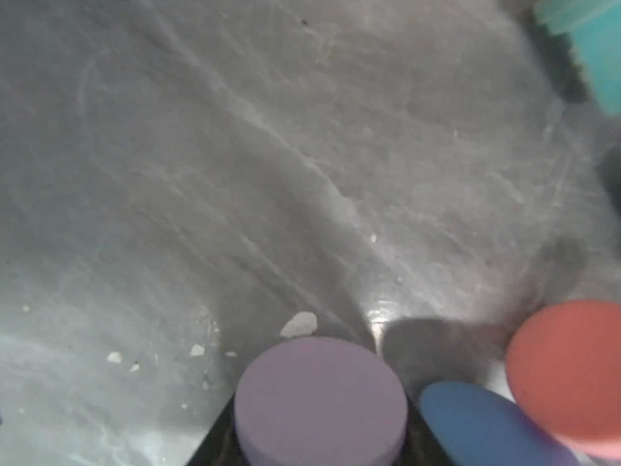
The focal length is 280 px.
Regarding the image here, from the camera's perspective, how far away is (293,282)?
0.317 feet

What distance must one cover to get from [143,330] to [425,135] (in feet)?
0.367

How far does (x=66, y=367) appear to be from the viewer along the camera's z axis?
0.099 metres

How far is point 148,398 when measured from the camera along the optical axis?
0.102 meters

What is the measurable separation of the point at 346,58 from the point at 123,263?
0.093 m

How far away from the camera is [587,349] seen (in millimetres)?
80

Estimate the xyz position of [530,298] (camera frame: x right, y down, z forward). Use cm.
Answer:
(8.2, 2.3, 10.0)

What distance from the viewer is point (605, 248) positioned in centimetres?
9.7

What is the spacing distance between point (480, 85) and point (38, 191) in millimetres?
142

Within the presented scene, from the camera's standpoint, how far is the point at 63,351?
98 mm

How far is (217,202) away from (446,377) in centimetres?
10.3

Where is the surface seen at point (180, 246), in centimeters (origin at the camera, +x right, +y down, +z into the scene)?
(-4.2, 0.4, 9.3)

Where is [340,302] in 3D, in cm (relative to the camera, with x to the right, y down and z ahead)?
(1.1, 2.3, 9.8)

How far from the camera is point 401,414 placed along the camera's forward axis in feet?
0.223

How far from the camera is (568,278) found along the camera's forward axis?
0.099 meters

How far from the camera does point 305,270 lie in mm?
96

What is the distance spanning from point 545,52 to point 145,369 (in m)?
0.166

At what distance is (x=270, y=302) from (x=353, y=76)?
0.074 meters
